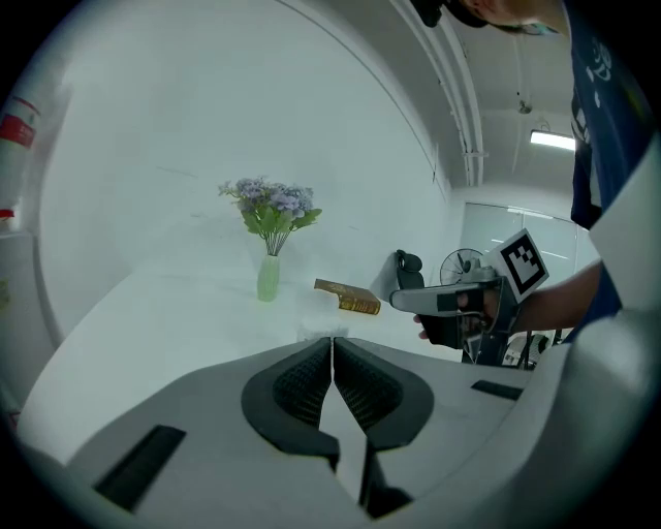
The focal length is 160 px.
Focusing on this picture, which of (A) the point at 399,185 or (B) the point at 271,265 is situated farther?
(A) the point at 399,185

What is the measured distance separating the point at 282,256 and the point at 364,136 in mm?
809

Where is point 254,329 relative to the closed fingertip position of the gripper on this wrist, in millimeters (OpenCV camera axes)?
(-163, 78, 168)

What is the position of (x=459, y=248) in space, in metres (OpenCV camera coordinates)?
(2.393, -0.282, 2.467)

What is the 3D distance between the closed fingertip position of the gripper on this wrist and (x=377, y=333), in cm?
32.5

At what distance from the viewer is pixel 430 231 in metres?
1.850

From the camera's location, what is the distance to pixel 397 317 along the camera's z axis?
0.526m

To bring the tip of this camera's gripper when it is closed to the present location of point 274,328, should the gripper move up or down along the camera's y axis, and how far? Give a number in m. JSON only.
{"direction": "down", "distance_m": 0.083}

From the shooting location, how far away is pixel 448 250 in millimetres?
2584

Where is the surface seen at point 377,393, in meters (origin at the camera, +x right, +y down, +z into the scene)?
(0.021, 0.062, 0.060)

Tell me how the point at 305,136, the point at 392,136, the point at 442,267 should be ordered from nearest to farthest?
the point at 305,136, the point at 392,136, the point at 442,267

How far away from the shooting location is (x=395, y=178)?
1034mm

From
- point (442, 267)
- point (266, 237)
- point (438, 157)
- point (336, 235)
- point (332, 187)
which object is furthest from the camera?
point (442, 267)

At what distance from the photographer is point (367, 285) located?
1058 millimetres

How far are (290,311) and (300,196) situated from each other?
0.978 ft

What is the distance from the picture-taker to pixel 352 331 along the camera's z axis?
1.212ft

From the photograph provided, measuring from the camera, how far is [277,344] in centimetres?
25.3

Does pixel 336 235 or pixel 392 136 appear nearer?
pixel 336 235

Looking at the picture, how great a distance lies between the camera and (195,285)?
0.356 m

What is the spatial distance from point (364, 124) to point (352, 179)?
0.375 meters

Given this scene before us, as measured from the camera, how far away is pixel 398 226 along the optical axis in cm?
120.0

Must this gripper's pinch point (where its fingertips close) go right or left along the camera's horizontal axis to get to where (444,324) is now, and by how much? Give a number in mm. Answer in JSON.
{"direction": "right", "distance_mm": 149}

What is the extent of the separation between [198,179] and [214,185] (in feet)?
0.170

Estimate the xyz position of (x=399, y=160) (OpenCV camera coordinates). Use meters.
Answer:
(0.519, -0.802, 1.032)

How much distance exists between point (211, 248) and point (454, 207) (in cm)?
366.0

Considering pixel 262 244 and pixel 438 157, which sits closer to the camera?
pixel 262 244

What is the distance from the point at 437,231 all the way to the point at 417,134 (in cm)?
145.4
